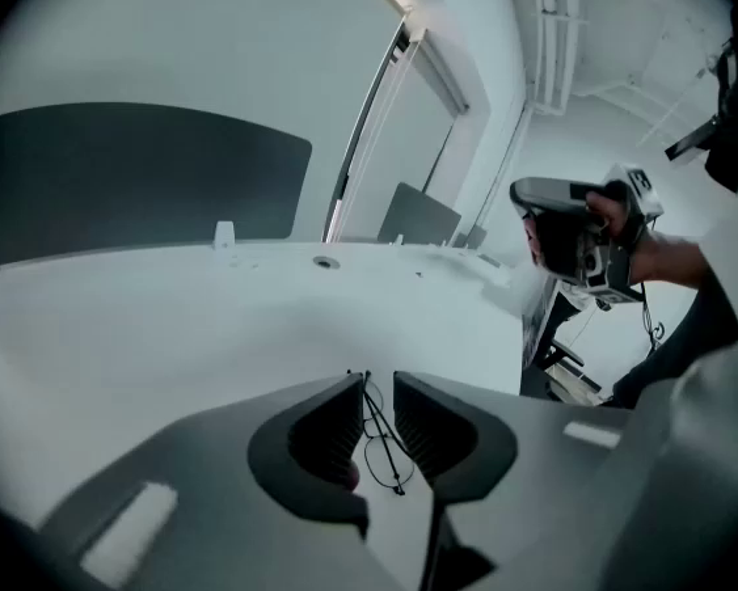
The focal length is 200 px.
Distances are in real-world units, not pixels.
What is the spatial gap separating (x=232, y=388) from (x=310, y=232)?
68.4 centimetres

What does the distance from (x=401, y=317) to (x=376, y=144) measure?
79.7cm

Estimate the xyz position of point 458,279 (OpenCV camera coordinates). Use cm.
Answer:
(35.9, -6.1, 75.0)

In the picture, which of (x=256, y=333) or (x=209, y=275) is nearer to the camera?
(x=256, y=333)

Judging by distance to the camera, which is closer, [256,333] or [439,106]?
[256,333]

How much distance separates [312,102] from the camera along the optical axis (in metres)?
0.430

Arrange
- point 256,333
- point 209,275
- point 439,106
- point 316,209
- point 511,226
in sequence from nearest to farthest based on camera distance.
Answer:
point 256,333 < point 209,275 < point 316,209 < point 439,106 < point 511,226

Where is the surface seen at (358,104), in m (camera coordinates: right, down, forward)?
(-0.047, -0.676, 0.522)

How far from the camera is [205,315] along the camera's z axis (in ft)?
0.758

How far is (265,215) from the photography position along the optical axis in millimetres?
395

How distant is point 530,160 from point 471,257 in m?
1.516

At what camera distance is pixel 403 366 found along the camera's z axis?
11.59 inches

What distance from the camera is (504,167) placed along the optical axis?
5.188ft

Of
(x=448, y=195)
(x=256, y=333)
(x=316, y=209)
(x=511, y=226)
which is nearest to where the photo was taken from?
(x=256, y=333)

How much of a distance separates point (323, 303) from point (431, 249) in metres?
0.859

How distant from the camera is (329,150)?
584 millimetres

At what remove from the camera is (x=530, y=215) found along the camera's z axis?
0.160 m

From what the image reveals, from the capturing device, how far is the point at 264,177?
13.42 inches

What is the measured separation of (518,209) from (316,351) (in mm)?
303

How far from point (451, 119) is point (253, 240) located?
143.0 cm

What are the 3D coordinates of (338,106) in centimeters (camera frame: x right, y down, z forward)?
(-10.9, -62.0, 48.9)

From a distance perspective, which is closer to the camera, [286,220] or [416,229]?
[286,220]

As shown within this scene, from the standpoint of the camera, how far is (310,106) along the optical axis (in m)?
0.435
